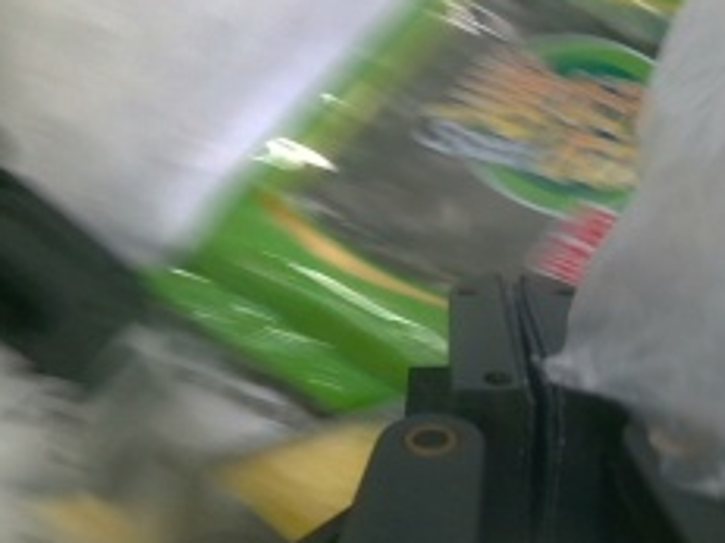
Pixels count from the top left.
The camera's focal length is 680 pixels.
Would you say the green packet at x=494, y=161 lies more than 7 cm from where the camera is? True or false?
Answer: true
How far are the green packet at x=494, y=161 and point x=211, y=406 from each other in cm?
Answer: about 7.6 cm
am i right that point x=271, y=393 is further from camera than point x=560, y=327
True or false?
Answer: true
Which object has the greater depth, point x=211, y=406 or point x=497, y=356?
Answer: point x=211, y=406
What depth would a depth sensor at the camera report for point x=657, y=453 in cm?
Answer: about 6.4 cm
